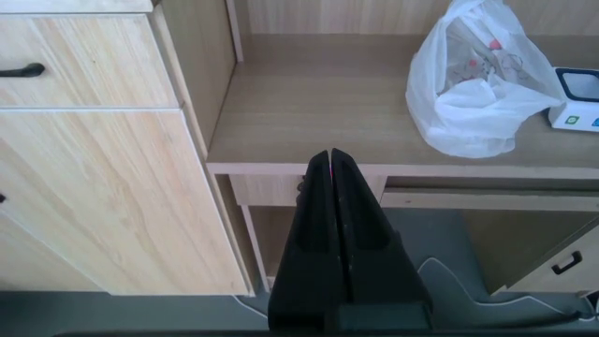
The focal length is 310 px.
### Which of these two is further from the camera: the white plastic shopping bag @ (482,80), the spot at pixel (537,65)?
spot at pixel (537,65)

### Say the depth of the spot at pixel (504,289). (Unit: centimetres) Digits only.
93.3

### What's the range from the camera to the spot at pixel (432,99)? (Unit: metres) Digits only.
0.474

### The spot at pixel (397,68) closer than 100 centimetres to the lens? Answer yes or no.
Yes.

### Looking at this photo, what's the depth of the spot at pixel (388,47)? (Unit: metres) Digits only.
0.727

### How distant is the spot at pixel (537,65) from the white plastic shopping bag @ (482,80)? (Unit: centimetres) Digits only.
18.0

